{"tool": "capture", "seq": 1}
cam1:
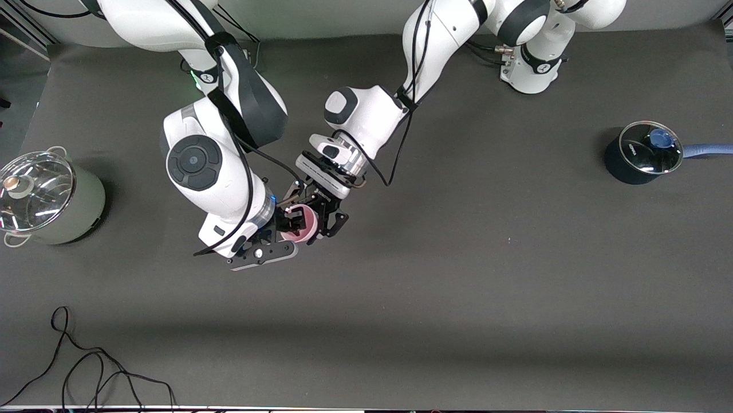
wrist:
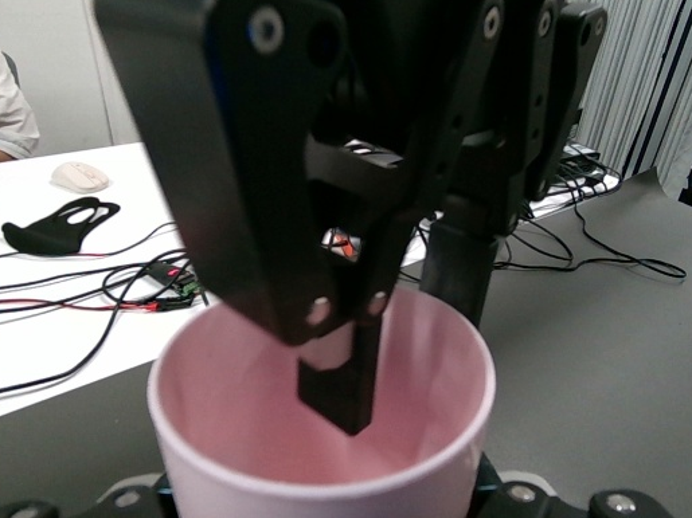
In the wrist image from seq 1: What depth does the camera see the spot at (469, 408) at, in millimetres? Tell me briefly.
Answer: The depth of the spot at (469, 408) is 105 mm.
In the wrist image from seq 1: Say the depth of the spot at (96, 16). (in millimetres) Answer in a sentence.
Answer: From the lens, the spot at (96, 16) is about 80 mm away.
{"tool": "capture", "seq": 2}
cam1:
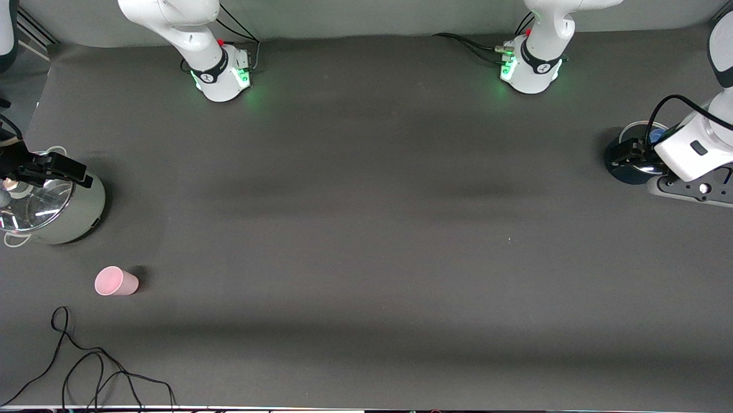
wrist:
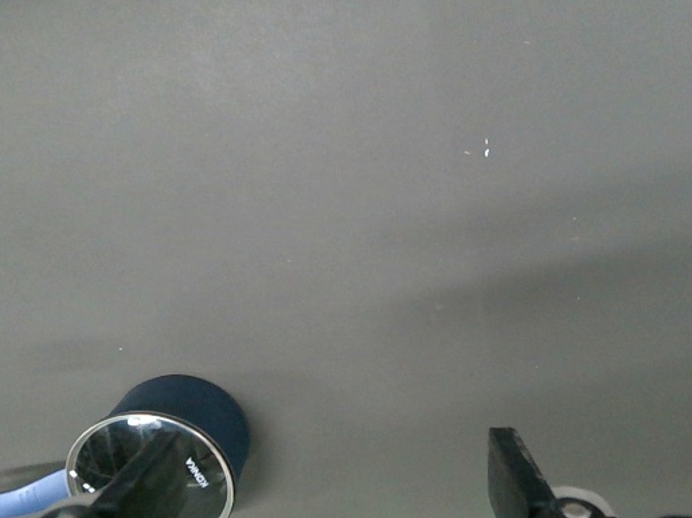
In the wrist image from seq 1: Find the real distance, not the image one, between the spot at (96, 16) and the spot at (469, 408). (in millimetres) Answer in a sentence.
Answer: Between the spot at (96, 16) and the spot at (469, 408), the distance is 95 mm.
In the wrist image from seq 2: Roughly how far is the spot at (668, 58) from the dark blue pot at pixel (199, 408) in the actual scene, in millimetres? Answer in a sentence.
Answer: Between the spot at (668, 58) and the dark blue pot at pixel (199, 408), the distance is 567 mm.
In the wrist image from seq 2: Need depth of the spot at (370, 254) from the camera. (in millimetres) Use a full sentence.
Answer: The camera's distance to the spot at (370, 254) comes out to 533 mm.
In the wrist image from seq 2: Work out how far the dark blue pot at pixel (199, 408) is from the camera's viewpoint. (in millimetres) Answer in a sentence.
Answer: Measured from the camera, the dark blue pot at pixel (199, 408) is 548 mm away.
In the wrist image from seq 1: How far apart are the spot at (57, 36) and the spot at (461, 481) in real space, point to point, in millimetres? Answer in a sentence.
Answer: The real-world distance between the spot at (57, 36) and the spot at (461, 481) is approximately 2212 mm.
